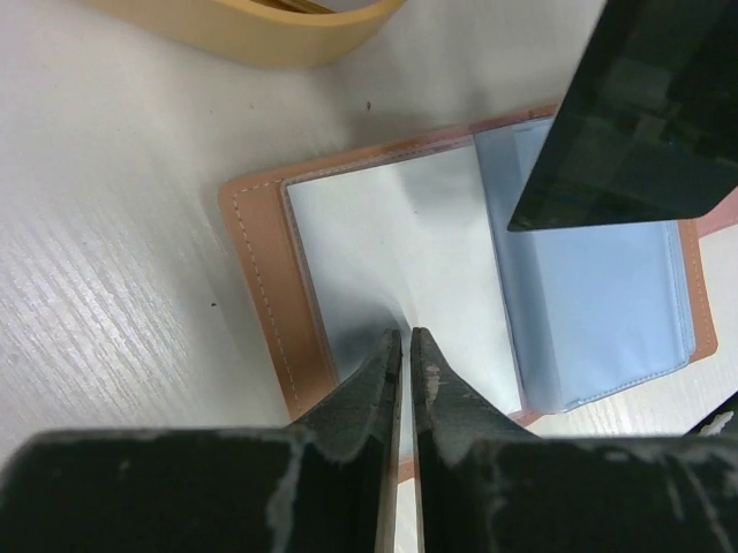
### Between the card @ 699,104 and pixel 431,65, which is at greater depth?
Pixel 431,65.

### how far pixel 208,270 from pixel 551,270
102 millimetres.

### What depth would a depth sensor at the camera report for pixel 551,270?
153 millimetres.

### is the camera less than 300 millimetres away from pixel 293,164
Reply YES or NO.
YES.

